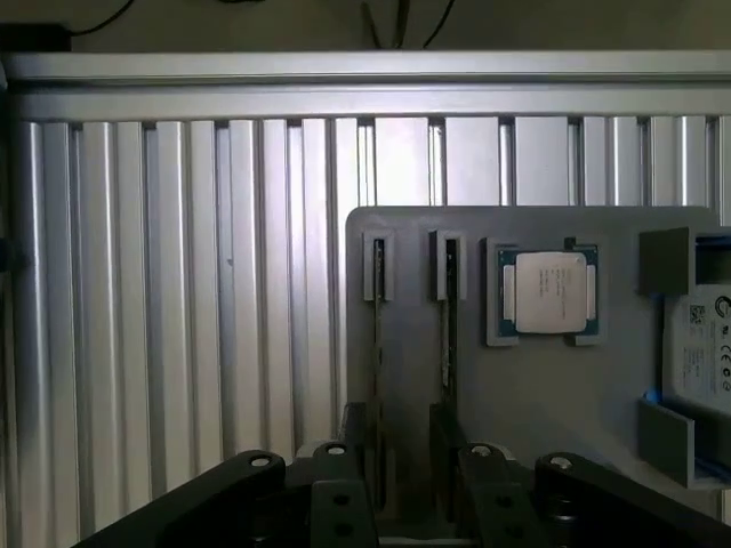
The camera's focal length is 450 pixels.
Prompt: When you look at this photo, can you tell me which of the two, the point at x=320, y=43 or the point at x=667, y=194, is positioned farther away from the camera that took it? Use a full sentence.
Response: Of the point at x=320, y=43 and the point at x=667, y=194, the more distant from the viewpoint is the point at x=320, y=43.

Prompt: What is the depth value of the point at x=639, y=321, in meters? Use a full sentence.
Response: The point at x=639, y=321 appears at a camera distance of 0.247 m.

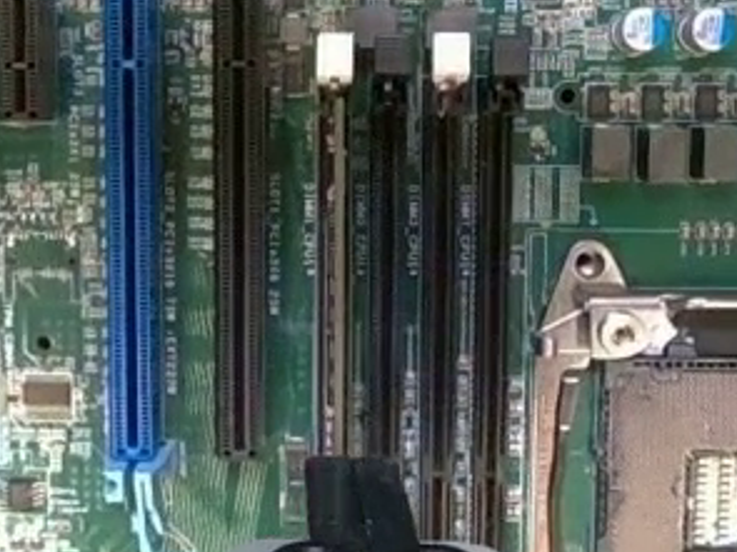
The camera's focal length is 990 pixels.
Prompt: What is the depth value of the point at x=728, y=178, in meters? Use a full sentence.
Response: The point at x=728, y=178 appears at a camera distance of 0.190 m.

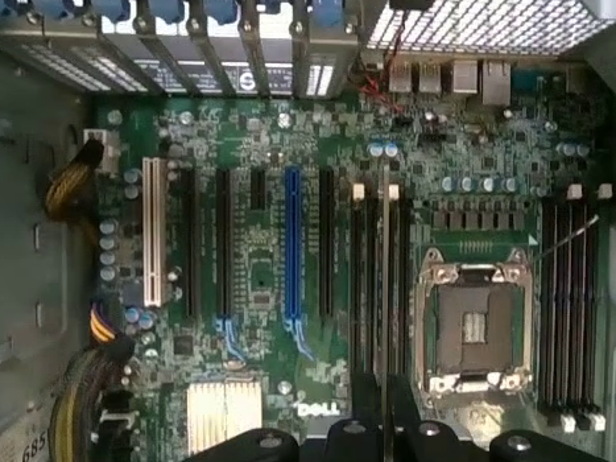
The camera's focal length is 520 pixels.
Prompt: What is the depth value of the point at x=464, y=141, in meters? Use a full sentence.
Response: The point at x=464, y=141 appears at a camera distance of 0.323 m.

